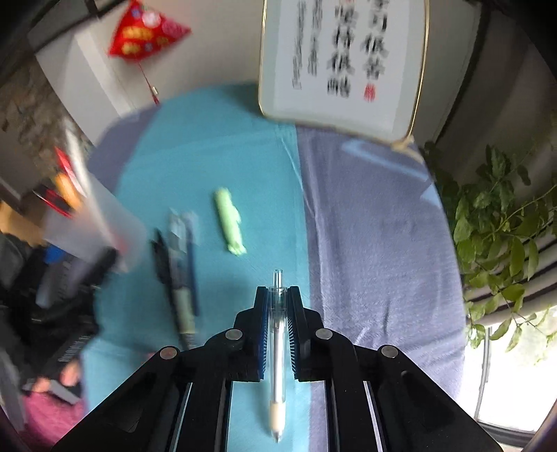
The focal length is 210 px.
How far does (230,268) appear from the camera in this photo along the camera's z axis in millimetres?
178

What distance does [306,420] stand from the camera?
11.9cm

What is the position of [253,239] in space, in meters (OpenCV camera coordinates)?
(-0.020, 0.002, 0.187)

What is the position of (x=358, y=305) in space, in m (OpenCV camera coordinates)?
(0.064, 0.053, 0.154)

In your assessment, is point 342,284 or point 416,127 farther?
point 416,127

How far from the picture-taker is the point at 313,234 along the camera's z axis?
0.183m

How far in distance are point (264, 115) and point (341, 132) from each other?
107 mm

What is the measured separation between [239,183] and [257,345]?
171 millimetres

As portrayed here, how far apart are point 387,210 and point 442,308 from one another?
107 mm

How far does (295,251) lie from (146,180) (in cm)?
21.0

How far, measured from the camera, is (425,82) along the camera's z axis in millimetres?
390

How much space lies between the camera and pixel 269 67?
0.666 feet

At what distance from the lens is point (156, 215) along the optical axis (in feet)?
0.684

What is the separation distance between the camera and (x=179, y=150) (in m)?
0.249

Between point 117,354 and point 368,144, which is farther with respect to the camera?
point 368,144

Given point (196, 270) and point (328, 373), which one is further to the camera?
point (196, 270)

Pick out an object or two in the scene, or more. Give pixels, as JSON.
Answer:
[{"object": "clear pen", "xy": [277, 347]}, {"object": "plant", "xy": [497, 222]}]

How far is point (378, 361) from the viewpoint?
64mm
